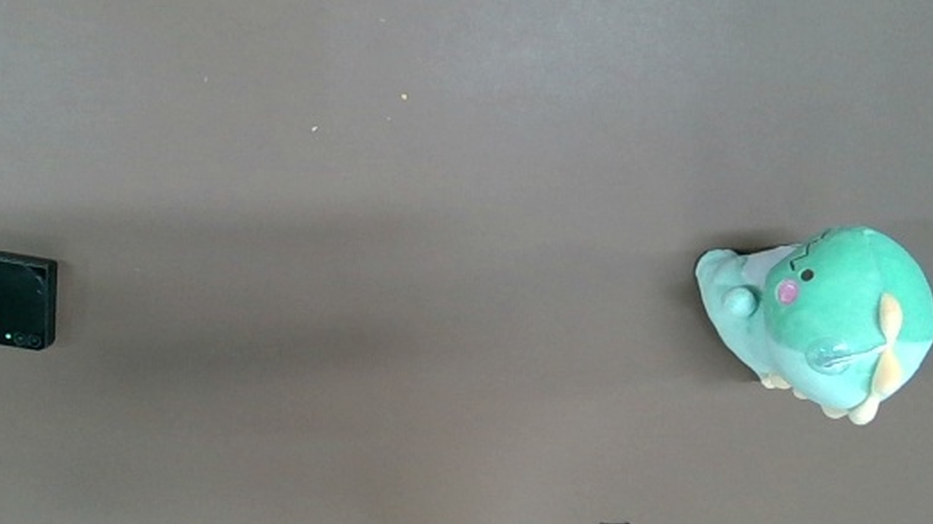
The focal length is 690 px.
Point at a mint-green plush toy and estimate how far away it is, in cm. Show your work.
Pixel: (832, 312)
Endpoints: (806, 240), (838, 416)
Size in pixels = sqrt((838 - 806)^2 + (416 - 240)^2) = 179 px
Actual size: about 12.6 cm
Distance from the camera = focal length * actual size / size in pixels = 690 * 12.6 / 179 = 48.6 cm
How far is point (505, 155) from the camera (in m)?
0.586
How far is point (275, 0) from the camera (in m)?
0.560
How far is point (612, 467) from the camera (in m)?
0.656
